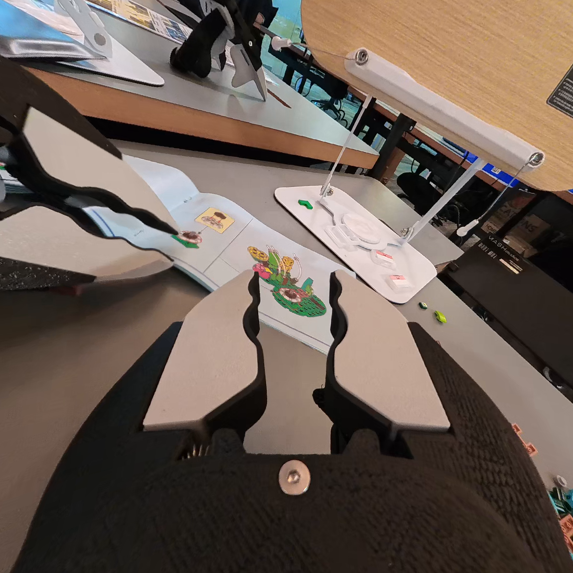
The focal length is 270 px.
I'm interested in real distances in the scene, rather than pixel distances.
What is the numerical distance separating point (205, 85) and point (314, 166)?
0.736ft

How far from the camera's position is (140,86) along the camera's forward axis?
31.7 centimetres

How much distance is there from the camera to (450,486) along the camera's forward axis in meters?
0.05

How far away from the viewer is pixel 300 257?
0.953 ft

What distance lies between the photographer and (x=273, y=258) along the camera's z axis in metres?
0.27

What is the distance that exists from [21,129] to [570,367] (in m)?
0.59

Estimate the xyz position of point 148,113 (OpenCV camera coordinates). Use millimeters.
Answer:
(-154, -193, 312)

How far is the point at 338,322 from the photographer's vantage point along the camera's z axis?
0.318 ft

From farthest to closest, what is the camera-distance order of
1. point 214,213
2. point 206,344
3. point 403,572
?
point 214,213 → point 206,344 → point 403,572

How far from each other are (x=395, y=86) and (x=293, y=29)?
5.40m

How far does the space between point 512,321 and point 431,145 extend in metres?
1.42

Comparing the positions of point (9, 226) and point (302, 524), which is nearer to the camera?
point (302, 524)

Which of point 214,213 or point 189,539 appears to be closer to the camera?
point 189,539

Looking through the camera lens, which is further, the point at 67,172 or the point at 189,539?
the point at 67,172

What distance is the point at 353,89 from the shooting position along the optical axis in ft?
5.75

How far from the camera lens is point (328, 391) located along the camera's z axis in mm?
74

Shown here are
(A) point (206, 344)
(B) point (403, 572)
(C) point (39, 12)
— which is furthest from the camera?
(C) point (39, 12)

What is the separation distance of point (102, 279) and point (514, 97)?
375mm

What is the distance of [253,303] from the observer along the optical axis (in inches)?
4.05

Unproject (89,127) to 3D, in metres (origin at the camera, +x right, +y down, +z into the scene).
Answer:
(-0.101, -0.081, 0.144)

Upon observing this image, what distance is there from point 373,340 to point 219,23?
1.797 feet

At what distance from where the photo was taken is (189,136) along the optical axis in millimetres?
364

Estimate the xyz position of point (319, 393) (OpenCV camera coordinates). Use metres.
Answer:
(0.023, 0.074, 0.183)
